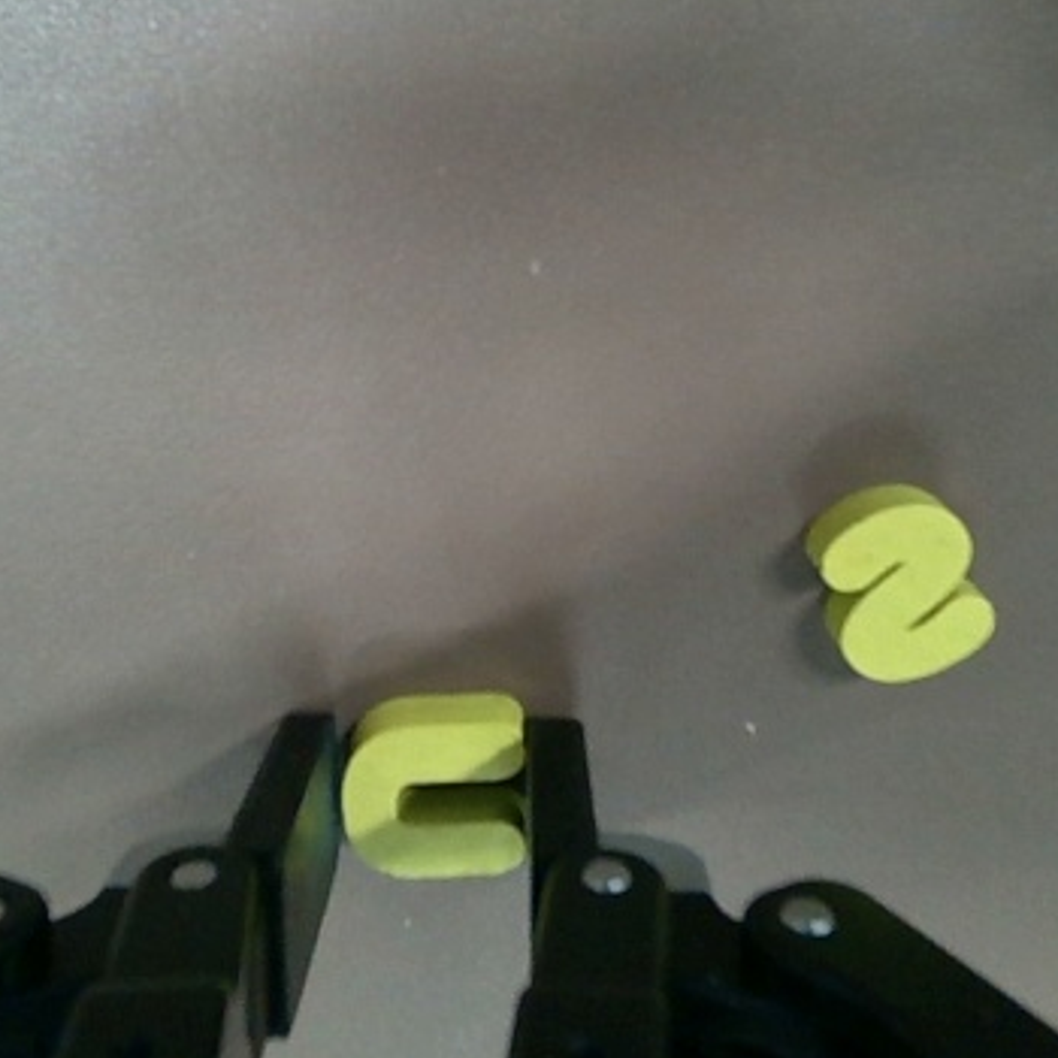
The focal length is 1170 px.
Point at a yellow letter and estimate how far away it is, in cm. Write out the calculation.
Pixel: (412, 820)
Endpoints: (430, 697), (435, 879)
Apparent span = √((435 − 430)² + (879 − 697)²) = 182 px
True span ≈ 2.5 cm
Depth = focal length × true span ÷ apparent span = 1170 × 2.5 ÷ 182 = 16.1 cm
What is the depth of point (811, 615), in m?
0.16
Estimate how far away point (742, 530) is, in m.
0.15
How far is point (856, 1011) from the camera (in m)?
0.10
